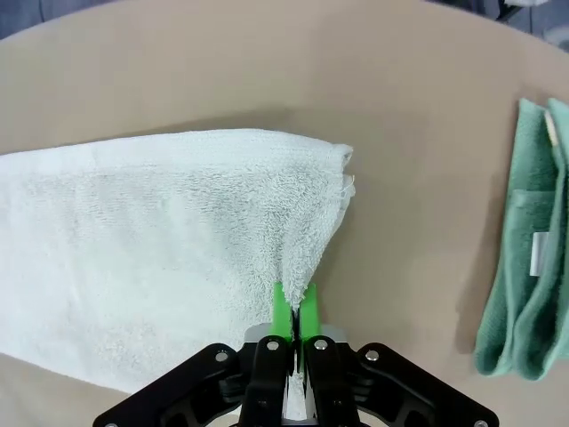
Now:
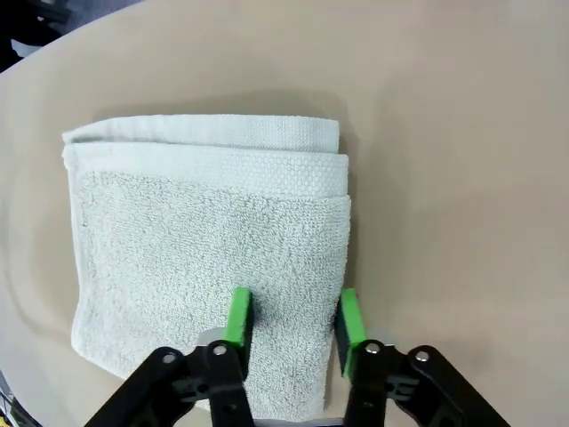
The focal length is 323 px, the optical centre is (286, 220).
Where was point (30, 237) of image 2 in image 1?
out of view
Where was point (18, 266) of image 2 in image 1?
out of view
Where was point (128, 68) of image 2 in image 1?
out of view
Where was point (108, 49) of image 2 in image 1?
out of view
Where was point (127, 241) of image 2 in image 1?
out of view
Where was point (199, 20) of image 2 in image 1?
out of view
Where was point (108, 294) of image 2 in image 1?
out of view
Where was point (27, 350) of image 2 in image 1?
out of view
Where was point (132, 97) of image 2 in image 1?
out of view
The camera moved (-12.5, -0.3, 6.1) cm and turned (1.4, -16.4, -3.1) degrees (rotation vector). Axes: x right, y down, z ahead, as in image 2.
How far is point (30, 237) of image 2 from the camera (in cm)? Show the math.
Match in image 1: out of view, so can't triangulate
Depth by eye ≈ 25.0 cm
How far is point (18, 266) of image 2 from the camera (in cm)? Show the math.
Match in image 1: out of view, so can't triangulate
Depth by eye ≈ 27.4 cm
